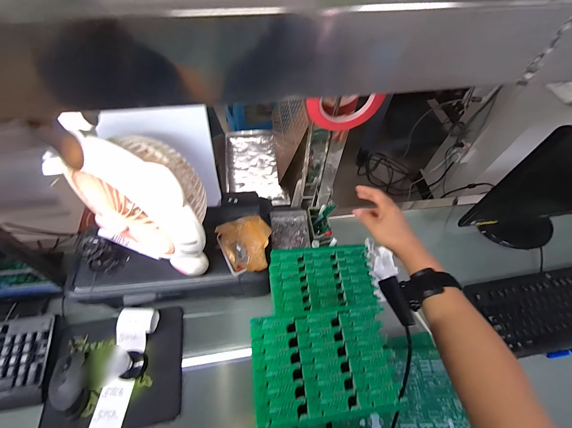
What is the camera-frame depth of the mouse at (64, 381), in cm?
50.6
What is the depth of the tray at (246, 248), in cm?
50.4
